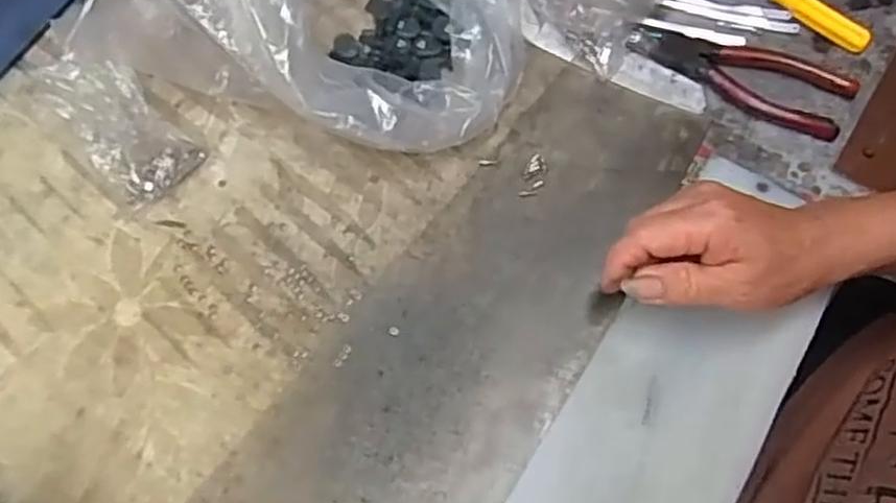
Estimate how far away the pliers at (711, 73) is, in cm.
49.1
